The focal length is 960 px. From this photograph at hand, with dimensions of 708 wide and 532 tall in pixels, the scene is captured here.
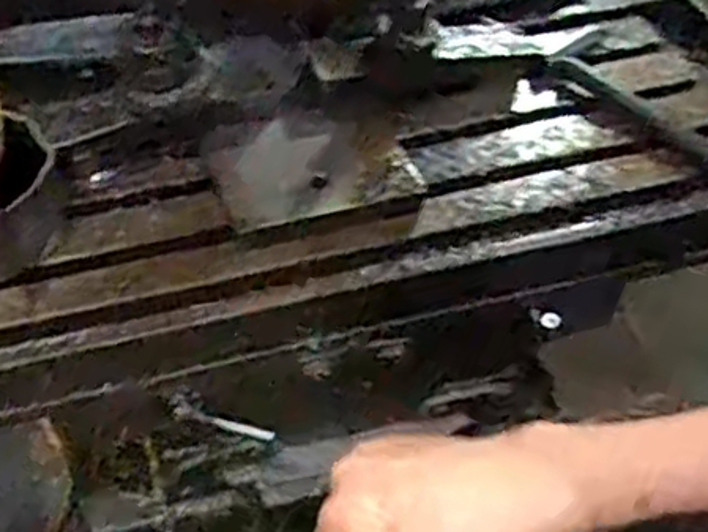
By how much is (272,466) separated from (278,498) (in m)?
0.024

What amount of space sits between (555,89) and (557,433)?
1.307 ft

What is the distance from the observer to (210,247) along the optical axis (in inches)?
24.40

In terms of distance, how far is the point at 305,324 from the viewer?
62.2cm

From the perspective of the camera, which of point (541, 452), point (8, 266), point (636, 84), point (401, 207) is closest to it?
point (541, 452)

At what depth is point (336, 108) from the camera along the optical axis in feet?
2.282

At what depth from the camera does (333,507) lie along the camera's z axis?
409 mm

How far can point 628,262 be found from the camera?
701mm

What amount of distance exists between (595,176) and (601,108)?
7.6 cm

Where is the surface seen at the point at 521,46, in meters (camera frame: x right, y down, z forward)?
(0.120, -0.161, 0.755)

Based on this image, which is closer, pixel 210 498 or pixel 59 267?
pixel 59 267

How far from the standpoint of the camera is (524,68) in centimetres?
75.5

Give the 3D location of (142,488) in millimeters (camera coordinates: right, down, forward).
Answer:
(-163, 173, 720)

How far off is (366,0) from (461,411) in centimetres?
31.5

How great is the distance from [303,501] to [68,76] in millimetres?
373

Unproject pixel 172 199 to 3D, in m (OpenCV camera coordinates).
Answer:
(-0.125, -0.045, 0.651)

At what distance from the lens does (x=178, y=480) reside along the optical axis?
710 mm

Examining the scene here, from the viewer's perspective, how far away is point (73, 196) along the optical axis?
2.082 ft

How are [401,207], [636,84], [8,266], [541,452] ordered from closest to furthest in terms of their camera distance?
[541,452] < [8,266] < [401,207] < [636,84]

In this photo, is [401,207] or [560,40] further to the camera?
[560,40]

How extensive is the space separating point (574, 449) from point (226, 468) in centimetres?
34.0

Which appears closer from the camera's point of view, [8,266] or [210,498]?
[8,266]

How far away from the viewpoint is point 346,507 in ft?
1.330
